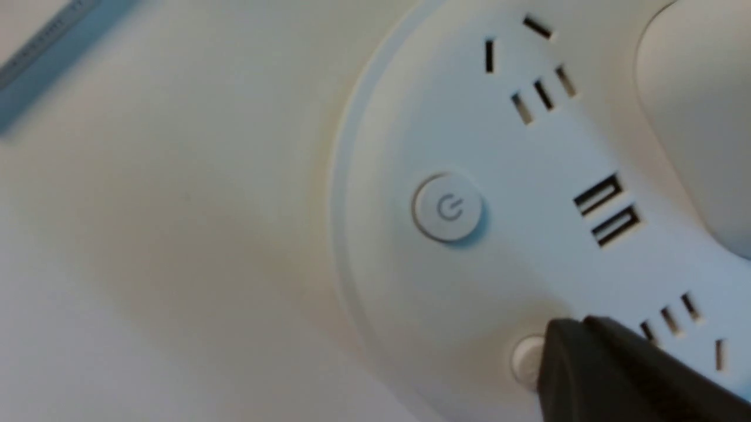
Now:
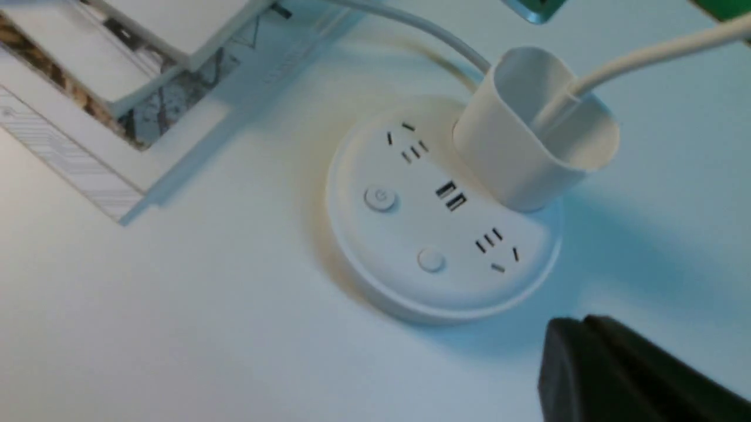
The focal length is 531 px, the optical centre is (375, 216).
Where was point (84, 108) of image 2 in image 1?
out of view
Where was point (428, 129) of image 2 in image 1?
[582, 38]
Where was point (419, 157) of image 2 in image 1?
[551, 108]
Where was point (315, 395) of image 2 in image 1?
out of view
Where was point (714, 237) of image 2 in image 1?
out of view
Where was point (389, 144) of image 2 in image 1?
[488, 69]
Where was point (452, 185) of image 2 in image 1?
[612, 184]
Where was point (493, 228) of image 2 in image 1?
[684, 294]
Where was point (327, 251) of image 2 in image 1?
[322, 272]
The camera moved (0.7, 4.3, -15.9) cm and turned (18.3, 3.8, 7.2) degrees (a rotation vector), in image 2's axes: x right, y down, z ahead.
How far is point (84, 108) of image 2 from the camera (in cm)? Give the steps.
Same point in image 1: out of view, so can't triangulate
Estimated depth ≈ 28.4 cm
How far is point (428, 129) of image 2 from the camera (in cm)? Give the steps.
Same point in image 1: (582, 38)
Lens distortion: small
Without the rotation = (582, 38) rotated by (-18.3, -3.8, -7.2) degrees = (520, 195)
Shift in x = 520 − 428 = 92 px
Pixels from centre = 520 − 375 = 145 px
Depth = (focal length × move right − pixels from centre × move ahead) ÷ shift = (531 × 0.7 − 145 × (-15.9)) ÷ 92 = (371.7 − (-2305.5)) ÷ 92 = 2677.2 ÷ 92 = 29.1 cm
